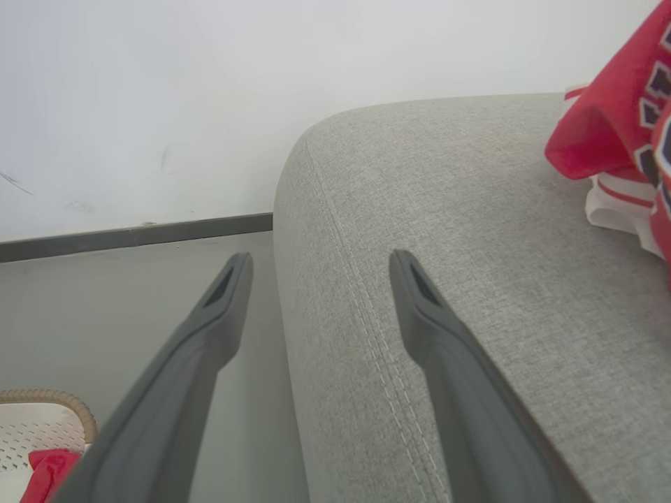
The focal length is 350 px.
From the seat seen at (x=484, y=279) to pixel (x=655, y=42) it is 12.4 cm.
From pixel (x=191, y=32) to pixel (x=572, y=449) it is 65.3 cm.
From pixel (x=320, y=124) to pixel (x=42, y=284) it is 66.5 cm.
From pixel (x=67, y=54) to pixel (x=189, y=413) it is 66.9 cm.
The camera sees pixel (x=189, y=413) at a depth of 6.6 cm.
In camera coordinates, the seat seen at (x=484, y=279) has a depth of 20.4 cm.
